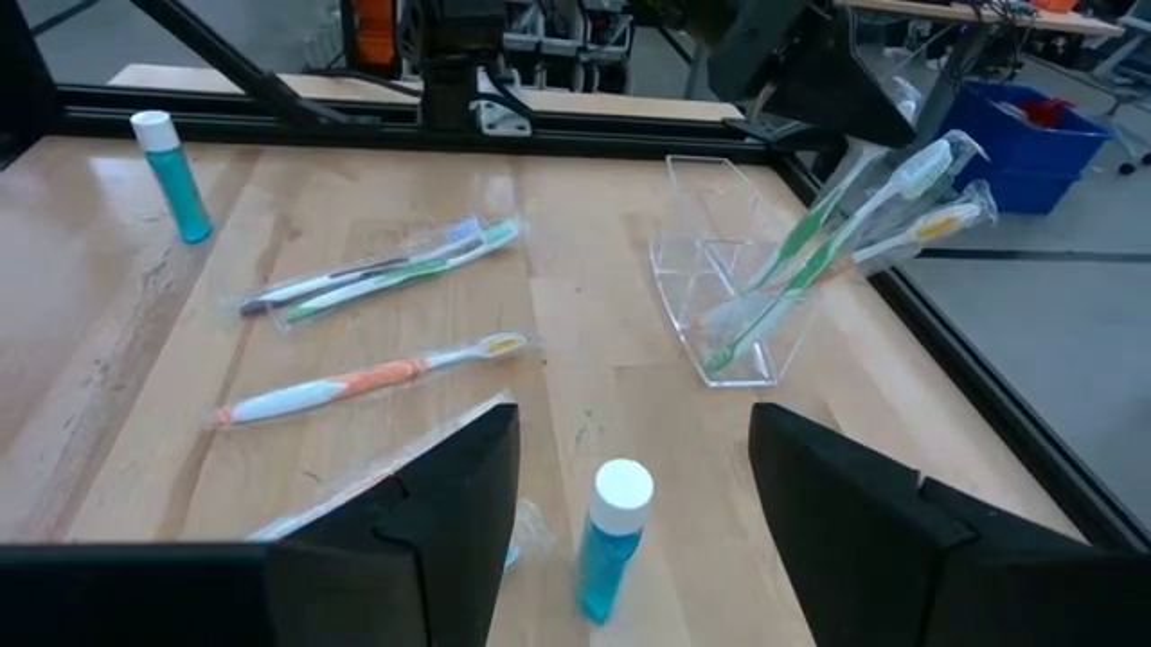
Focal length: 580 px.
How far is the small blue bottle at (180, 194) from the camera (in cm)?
38.9
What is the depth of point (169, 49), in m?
2.607
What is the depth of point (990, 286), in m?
2.159
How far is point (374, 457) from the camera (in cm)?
31.8
